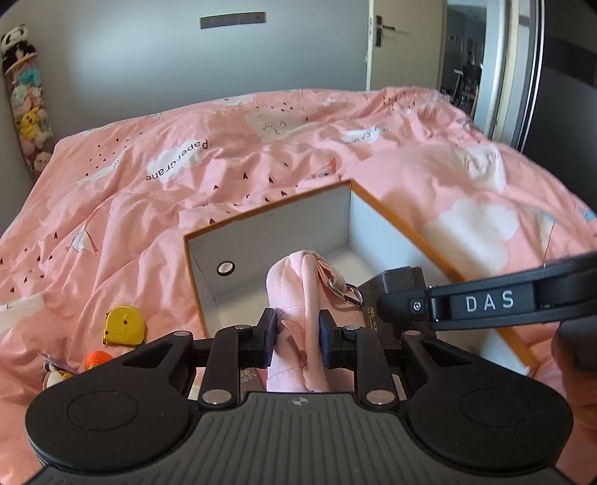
If you measured straight from the spot at pixel x=319, y=124 to the spot at pixel x=112, y=69 with a ruler, what would you get in centimeters? Answer in JSON. Answer: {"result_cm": 132.6}
Which one is farther, camera-wise: the spot at pixel x=236, y=229 or the spot at pixel x=421, y=68? Answer in JSON. Answer: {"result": "spot at pixel x=421, y=68"}
I'd like to know which is nearer the camera: the spot at pixel x=319, y=124 or the spot at pixel x=112, y=69. Answer in JSON. Answer: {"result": "spot at pixel x=319, y=124"}
How far does the spot at pixel x=171, y=167 sit from the spot at pixel x=223, y=354 in centimeters? Answer in JSON. Answer: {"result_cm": 55.5}
